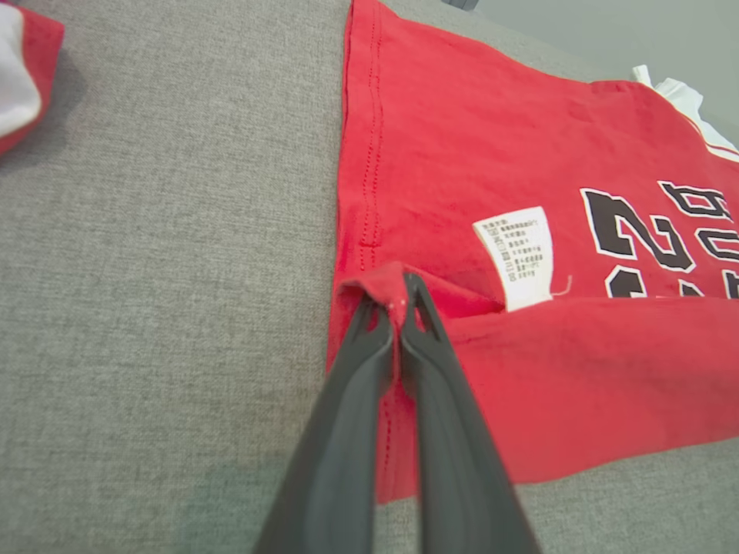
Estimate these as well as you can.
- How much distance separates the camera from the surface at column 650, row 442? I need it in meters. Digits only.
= 0.16
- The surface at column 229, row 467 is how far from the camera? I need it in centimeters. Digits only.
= 11
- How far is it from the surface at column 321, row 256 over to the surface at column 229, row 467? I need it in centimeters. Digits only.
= 8
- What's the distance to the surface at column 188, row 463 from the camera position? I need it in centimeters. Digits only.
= 11
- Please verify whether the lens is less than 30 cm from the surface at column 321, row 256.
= Yes
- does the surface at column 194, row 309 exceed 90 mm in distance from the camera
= Yes
